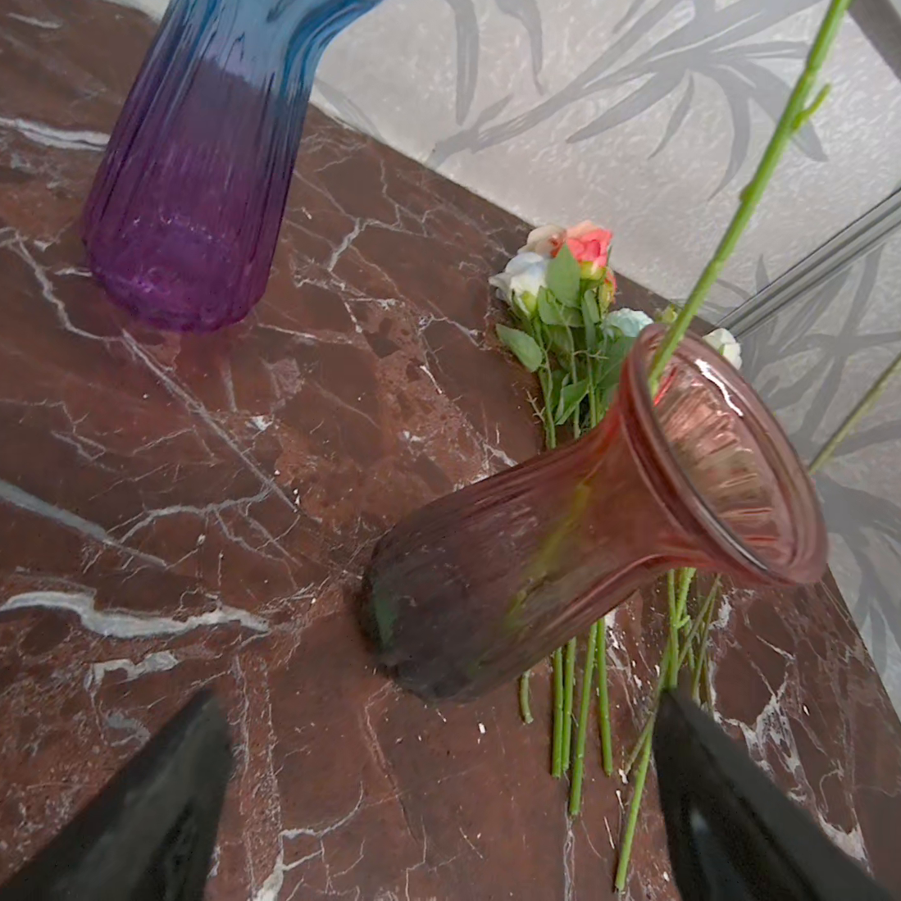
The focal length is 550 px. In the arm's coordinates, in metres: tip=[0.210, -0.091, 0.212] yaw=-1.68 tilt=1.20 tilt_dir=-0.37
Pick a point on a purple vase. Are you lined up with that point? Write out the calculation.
Purple vase: at (182, 216)
Spot straight below the gripper: (156, 812)
Gap right in the image ≈ -0.073 m (measured parallel to the ground, though from here the point appears right of the landing spot)
Gap up in the image ≈ 0.230 m
Image right, in the arm's axes = (cos(yaw), sin(yaw)) = (cos(-1.68), sin(-1.68)) = (-0.109, -0.994)
Image up, in the arm's axes = (-sin(yaw), cos(yaw)) = (0.994, -0.109)
Move = gap right · image right + gap up · image up = -0.073 · (-0.109, -0.994) + 0.230 · (0.994, -0.109) = (0.237, 0.047) m
Target = tip + move = (0.210, -0.091) + (0.237, 0.047) = (0.447, -0.044) m
Length of the move = √(0.237² + 0.047²) = 0.242 m
Lined up (within 0.02 m)? 0.242 ≥ 0.02, so no
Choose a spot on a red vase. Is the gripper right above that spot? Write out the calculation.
Red vase: at (680, 485)
Spot straight below the gripper: (156, 812)
Gap right in the image ≈ 0.085 m
Gap up in the image ≈ 0.067 m
Image right, in the arm's axes = (cos(yaw), sin(yaw)) = (cos(-1.68), sin(-1.68)) = (-0.109, -0.994)
Image up, in the arm's axes = (-sin(yaw), cos(yaw)) = (0.994, -0.109)
Move = gap right · image right + gap up · image up = 0.085 · (-0.109, -0.994) + 0.067 · (0.994, -0.109) = (0.057, -0.092) m
Target = tip + move = (0.210, -0.091) + (0.057, -0.092) = (0.267, -0.183) m
Length of the move = √(0.057² + (-0.092)²) = 0.108 m
Lined up (within 0.02 m)? 0.108 ≥ 0.02, so no
